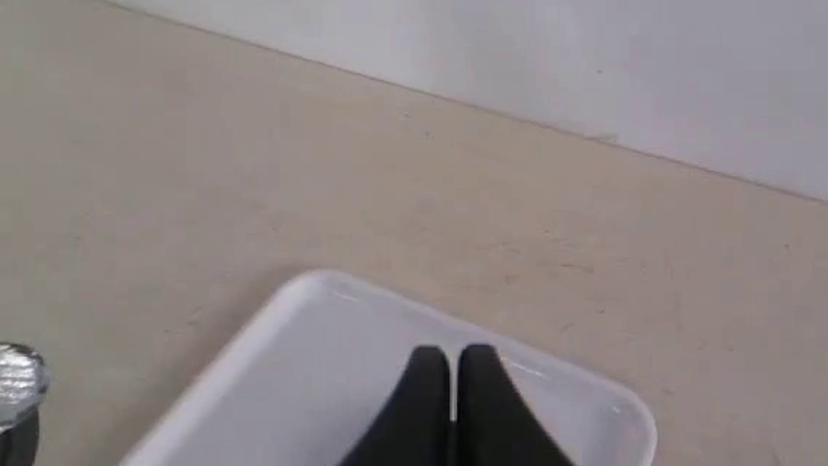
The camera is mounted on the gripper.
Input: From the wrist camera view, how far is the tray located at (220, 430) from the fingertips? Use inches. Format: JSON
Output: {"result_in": 14.2}
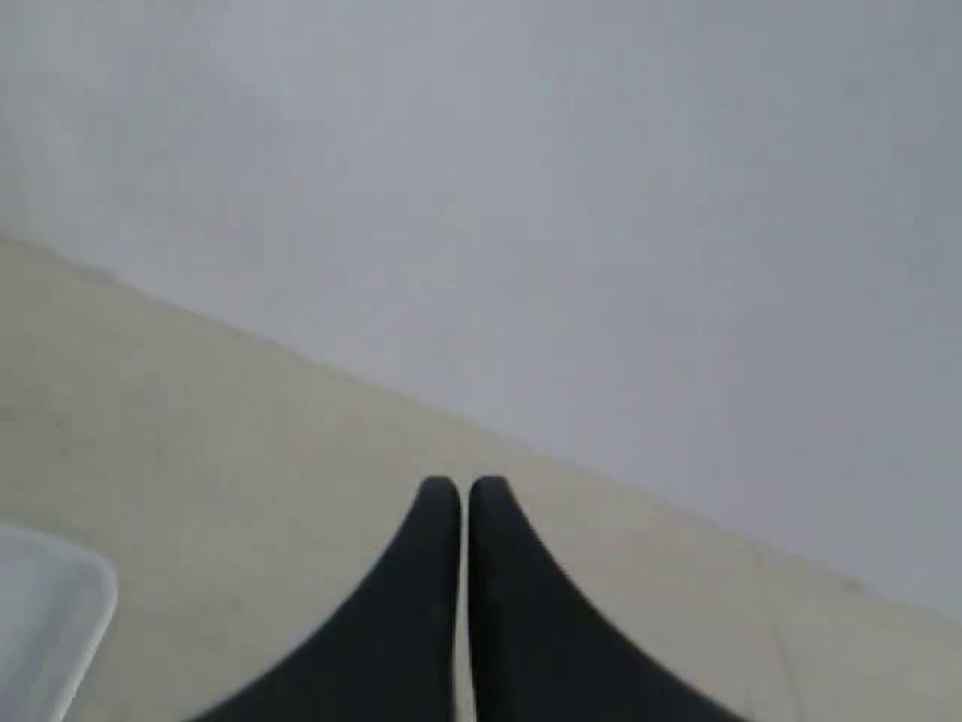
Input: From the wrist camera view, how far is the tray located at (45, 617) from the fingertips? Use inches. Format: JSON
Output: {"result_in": 13.9}
